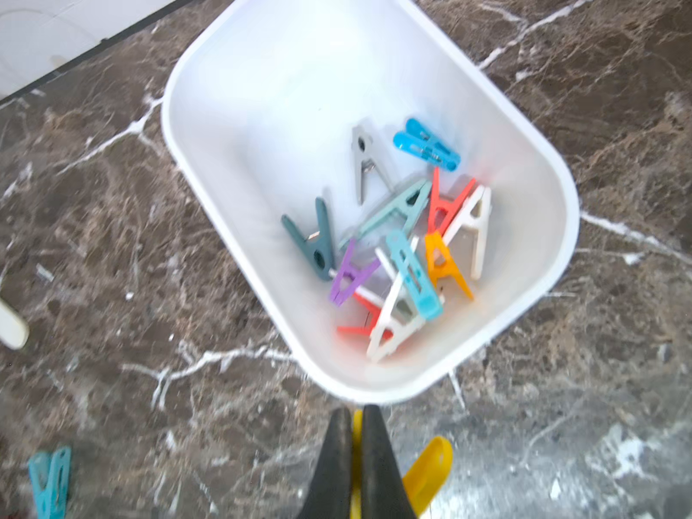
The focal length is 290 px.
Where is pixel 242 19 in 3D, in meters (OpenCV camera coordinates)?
(-0.069, -0.150, 0.197)

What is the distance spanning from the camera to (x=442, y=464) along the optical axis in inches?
3.78

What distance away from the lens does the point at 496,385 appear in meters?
0.193

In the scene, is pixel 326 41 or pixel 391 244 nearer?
pixel 391 244

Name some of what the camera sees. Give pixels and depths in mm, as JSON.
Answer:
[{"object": "yellow clothespin", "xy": [429, 467], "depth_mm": 96}, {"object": "storage box", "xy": [256, 66], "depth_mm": 224}]

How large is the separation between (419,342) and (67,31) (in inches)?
18.33

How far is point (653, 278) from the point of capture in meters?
0.178

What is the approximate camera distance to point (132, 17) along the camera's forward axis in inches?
12.59

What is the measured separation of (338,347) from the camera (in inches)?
7.23

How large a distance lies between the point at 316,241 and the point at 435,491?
164mm

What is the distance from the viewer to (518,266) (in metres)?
0.167

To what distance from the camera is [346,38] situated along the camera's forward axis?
0.747 ft

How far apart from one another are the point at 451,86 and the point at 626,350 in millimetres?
188

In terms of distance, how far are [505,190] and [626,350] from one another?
12.1cm

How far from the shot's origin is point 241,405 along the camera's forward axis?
9.16 inches

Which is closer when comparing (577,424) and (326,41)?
(577,424)

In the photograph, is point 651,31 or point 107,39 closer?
point 651,31

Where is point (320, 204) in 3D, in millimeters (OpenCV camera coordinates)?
(-19, -39, 220)
